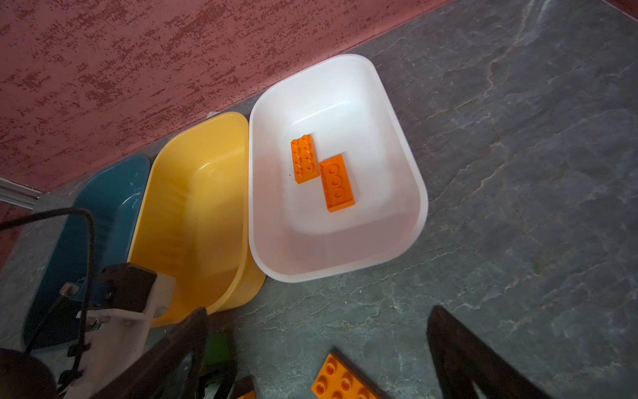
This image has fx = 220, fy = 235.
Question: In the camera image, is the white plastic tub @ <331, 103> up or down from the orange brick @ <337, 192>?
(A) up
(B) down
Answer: A

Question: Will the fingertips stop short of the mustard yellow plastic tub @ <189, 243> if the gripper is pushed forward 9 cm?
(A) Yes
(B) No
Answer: A

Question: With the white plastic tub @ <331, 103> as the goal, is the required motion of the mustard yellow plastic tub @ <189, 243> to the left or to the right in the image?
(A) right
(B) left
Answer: A

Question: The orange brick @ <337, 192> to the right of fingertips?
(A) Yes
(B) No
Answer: A

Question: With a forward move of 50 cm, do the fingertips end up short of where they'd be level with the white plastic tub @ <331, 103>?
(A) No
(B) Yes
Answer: A

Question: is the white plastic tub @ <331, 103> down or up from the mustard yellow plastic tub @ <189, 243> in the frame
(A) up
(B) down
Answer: A

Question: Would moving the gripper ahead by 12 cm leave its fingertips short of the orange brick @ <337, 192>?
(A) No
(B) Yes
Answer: B

